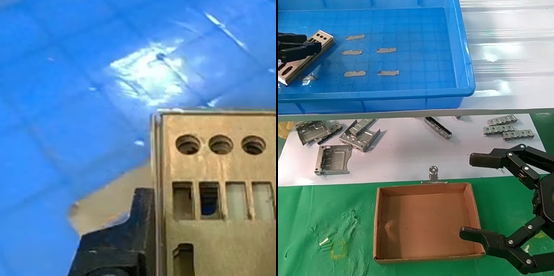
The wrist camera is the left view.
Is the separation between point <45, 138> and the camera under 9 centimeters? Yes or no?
no

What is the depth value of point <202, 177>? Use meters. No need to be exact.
0.18 meters

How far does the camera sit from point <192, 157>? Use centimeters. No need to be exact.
18 centimeters

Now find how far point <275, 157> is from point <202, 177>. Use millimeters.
26 millimeters

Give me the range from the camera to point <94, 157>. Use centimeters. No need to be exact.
20 centimeters

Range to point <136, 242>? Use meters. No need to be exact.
0.13 meters

